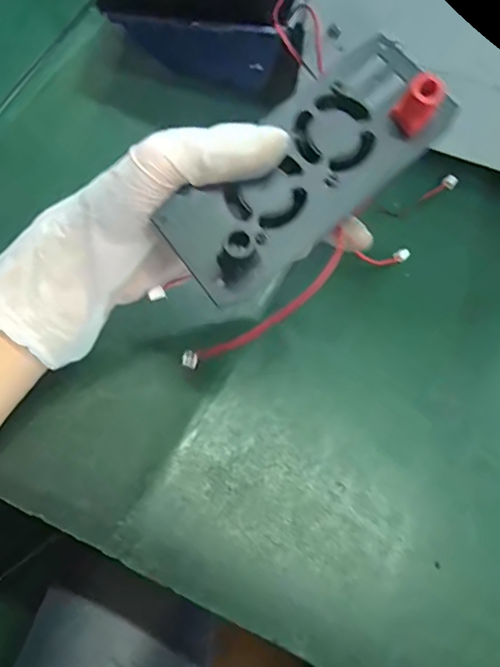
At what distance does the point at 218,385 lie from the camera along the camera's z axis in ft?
0.989

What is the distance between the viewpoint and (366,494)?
0.283m

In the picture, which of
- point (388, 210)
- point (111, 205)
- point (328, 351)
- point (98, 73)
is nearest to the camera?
point (111, 205)

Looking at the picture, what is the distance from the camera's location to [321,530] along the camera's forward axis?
0.898 feet

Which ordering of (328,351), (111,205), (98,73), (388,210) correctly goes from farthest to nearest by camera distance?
(98,73) > (388,210) > (328,351) > (111,205)

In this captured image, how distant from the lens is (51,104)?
0.392 m

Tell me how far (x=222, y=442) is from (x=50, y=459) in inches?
3.69

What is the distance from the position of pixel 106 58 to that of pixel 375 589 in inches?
16.76

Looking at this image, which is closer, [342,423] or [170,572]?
[170,572]

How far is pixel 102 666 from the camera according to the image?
0.403 meters

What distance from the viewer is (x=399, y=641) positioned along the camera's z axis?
254 mm

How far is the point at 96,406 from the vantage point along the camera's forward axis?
0.292 m

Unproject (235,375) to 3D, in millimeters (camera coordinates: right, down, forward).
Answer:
(-8, 25, 305)

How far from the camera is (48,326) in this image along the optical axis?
0.797 feet

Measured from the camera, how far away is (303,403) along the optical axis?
0.993 feet

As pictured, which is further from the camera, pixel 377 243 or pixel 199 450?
pixel 377 243

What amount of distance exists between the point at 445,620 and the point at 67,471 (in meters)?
0.211

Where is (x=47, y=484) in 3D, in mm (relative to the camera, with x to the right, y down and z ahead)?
(-108, 81, 271)

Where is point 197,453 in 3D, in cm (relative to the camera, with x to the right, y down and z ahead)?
(-2.9, 6.7, 28.6)

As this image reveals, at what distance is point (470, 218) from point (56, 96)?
32.5cm

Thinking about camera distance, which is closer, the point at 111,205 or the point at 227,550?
the point at 111,205

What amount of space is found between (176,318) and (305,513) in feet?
0.441

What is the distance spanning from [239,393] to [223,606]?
112 mm
